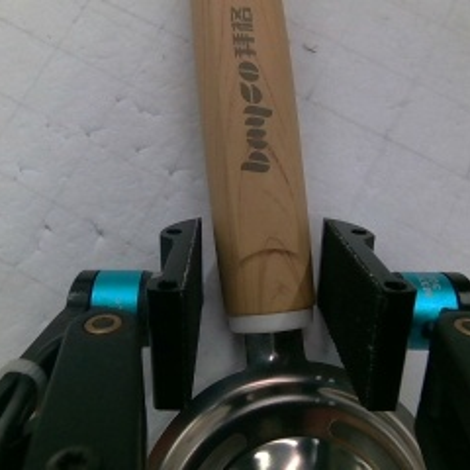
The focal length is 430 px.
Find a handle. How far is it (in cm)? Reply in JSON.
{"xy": [243, 53], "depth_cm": 9.0}
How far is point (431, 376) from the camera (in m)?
0.065
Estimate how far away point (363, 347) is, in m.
0.072
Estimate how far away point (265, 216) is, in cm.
8.5
